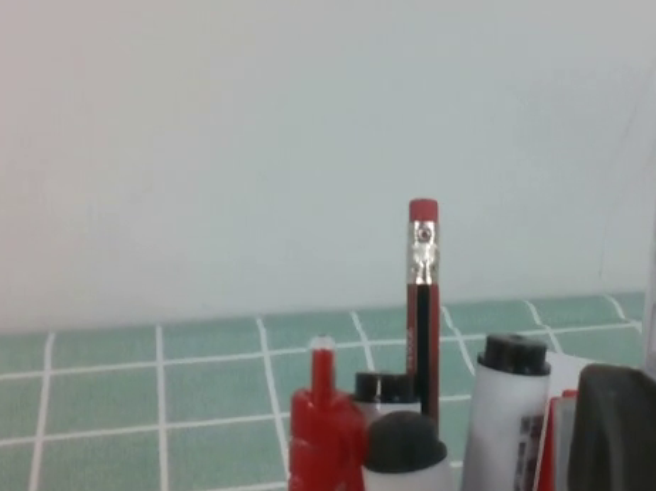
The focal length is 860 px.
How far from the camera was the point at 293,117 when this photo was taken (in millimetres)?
417

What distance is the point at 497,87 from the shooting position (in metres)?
0.430

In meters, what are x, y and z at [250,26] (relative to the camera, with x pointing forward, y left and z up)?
(0.391, 0.035, 0.099)

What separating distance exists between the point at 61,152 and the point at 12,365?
0.344 ft

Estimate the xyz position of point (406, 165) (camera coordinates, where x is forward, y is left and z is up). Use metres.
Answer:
(0.443, -0.041, 0.042)

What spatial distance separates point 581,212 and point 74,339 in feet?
0.916

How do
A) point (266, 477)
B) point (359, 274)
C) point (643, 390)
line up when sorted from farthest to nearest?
1. point (359, 274)
2. point (266, 477)
3. point (643, 390)

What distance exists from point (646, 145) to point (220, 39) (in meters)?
0.236

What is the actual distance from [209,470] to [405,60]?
8.23 inches

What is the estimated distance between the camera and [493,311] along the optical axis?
484 mm

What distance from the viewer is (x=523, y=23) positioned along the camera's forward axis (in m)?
0.415

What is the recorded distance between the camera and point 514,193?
46.4 cm

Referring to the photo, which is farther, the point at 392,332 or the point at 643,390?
the point at 392,332

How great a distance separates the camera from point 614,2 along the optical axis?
418 millimetres

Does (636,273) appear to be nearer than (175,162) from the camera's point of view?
No

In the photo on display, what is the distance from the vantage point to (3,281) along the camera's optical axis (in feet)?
1.412

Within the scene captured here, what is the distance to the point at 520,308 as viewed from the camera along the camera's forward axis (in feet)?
1.601

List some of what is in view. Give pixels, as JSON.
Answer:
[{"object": "red-tipped pencil", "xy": [422, 283]}]
